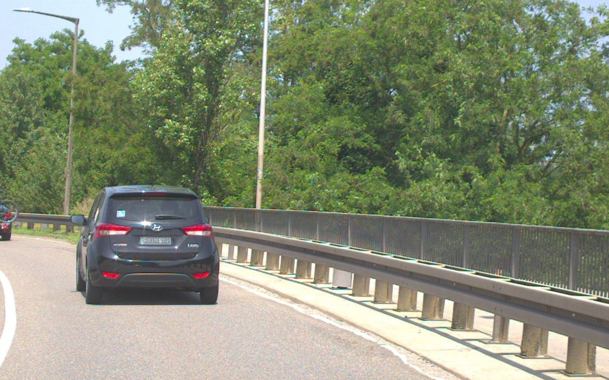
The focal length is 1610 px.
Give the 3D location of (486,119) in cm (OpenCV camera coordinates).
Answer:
(477, -184, 4223)

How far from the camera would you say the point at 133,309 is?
20.5 metres

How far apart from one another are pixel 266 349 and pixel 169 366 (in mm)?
1824

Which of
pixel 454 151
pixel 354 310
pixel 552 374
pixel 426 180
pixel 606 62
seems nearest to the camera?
pixel 552 374

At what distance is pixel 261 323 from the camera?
60.9 ft

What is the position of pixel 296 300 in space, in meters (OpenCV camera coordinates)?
(-0.11, 1.51, 22.11)

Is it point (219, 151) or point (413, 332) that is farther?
point (219, 151)

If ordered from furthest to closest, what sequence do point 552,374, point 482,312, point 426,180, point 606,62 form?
point 606,62 → point 426,180 → point 482,312 → point 552,374

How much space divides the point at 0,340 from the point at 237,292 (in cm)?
786

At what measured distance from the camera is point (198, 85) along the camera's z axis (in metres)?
50.8

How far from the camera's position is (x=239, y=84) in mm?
49372

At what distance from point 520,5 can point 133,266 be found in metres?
26.7

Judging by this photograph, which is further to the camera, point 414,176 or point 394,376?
point 414,176

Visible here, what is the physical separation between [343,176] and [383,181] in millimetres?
1136

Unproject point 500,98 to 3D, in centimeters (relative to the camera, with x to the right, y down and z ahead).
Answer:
(525, -244, 4313)

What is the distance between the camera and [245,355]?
48.7 feet

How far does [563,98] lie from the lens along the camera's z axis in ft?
142

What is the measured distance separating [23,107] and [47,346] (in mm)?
55626

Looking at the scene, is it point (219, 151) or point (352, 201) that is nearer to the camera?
point (352, 201)

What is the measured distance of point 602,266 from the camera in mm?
20886

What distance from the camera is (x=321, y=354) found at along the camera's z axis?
1522 centimetres

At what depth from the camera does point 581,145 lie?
137 ft

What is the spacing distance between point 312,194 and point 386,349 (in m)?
25.9
